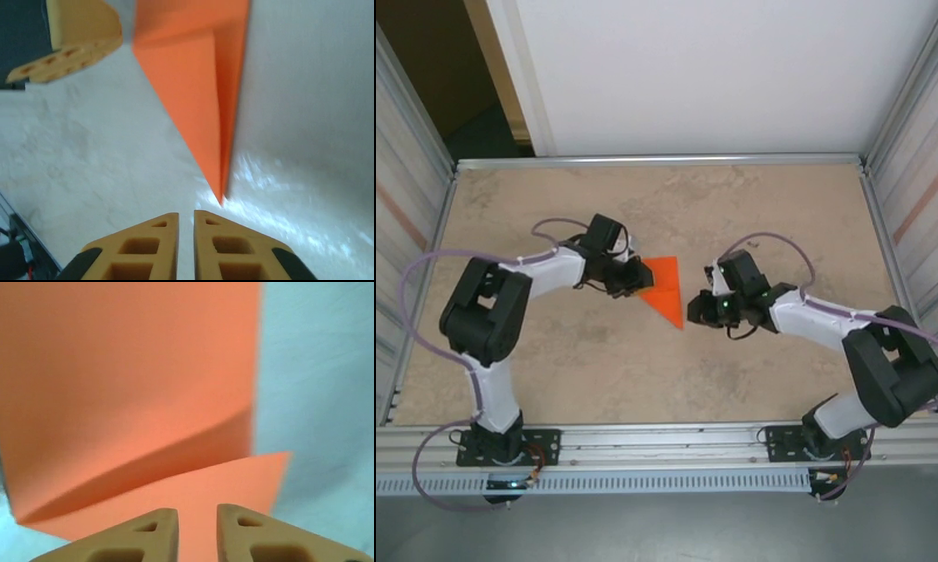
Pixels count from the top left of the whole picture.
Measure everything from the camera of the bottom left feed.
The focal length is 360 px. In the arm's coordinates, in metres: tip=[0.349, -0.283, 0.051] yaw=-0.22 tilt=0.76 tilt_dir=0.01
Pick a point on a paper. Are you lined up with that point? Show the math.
Paper: pixel (112, 327)
Spot straight below the gripper: (119, 469)
Error right in the image ≈ 0.000 m
Error up in the image ≈ 0.046 m
Image right, in the arm's axes = (cos(yaw), sin(yaw)) = (cos(-0.22), sin(-0.22)) = (0.976, -0.218)
Image up, in the arm's axes = (-sin(yaw), cos(yaw)) = (0.218, 0.976)
Move = error right · image right + error up · image up = 0.000 · (0.976, -0.218) + 0.046 · (0.218, 0.976) = (0.010, 0.045) m
New position = tip + move = (0.349, -0.283) + (0.010, 0.045) = (0.359, -0.238) m
Length of the move = √(0.010² + 0.045²) = 0.046 m
Lined up (within 0.02 m)? 0.046 ≥ 0.02, so no
